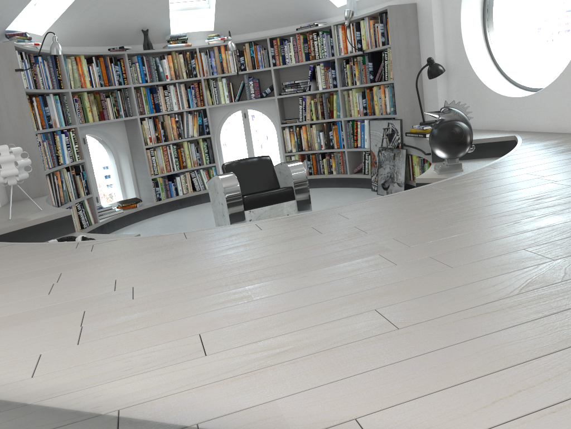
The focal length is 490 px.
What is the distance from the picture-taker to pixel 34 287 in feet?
6.45

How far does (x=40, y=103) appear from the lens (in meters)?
4.86

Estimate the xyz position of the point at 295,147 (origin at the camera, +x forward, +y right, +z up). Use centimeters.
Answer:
(672, 14, 70)

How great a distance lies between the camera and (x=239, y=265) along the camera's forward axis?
6.20ft

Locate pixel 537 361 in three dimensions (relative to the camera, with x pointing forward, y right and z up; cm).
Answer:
(103, 53, -34)

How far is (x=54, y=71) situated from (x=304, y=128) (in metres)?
3.04

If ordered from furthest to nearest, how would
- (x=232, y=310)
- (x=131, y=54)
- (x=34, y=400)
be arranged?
(x=131, y=54) → (x=232, y=310) → (x=34, y=400)

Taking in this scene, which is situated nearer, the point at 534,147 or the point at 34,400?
the point at 34,400

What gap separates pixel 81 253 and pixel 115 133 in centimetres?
421

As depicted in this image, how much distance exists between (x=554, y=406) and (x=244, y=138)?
103 feet

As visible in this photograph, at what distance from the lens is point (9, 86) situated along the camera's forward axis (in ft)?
14.2

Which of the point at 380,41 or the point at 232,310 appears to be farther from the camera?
the point at 380,41

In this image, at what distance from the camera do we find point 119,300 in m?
1.70

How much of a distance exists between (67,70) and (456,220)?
15.5ft

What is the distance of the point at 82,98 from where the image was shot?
5553 mm

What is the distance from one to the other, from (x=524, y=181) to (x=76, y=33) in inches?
199

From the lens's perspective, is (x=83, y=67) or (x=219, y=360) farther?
(x=83, y=67)

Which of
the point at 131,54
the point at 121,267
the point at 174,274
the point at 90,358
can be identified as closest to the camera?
the point at 90,358

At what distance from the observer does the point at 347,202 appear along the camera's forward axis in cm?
566

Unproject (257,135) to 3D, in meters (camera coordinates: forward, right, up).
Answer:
(32.06, -1.79, 4.16)

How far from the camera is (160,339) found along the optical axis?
137 centimetres

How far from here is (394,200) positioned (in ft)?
8.34

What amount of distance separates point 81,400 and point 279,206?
3547 millimetres
